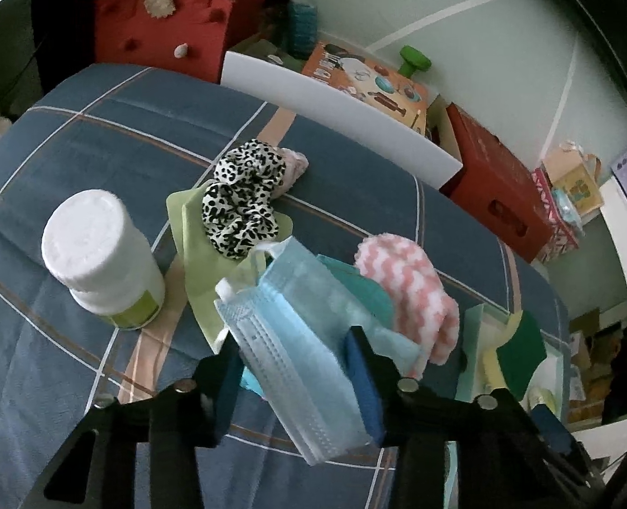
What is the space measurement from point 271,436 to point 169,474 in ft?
0.510

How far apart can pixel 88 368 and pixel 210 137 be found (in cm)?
25.1

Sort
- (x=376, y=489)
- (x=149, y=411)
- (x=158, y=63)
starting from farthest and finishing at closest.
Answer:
1. (x=158, y=63)
2. (x=376, y=489)
3. (x=149, y=411)

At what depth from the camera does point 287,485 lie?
0.508 ft

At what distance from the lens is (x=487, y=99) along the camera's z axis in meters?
0.523

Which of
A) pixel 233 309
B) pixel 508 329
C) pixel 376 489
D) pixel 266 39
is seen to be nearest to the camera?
pixel 233 309

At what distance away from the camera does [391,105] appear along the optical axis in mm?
419

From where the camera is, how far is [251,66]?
0.332 metres

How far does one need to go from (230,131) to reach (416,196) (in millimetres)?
251

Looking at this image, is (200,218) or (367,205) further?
(367,205)

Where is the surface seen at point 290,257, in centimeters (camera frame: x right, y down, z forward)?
(-1.0, 0.1, 12.6)

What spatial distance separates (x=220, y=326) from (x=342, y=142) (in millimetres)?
279

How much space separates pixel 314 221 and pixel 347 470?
0.228m

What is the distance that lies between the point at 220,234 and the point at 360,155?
0.230 metres

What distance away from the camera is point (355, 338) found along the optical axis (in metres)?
0.109

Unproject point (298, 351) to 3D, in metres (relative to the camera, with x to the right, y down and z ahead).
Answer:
(-0.006, 0.040, 0.111)

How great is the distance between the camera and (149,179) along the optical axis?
220 millimetres

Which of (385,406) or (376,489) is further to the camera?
(376,489)

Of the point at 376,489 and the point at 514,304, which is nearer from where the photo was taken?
the point at 376,489

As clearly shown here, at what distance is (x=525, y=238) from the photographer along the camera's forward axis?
0.514m

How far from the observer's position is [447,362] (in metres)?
0.255

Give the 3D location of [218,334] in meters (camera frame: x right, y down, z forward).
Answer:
(-0.062, 0.052, 0.169)

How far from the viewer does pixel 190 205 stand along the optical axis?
0.684 feet
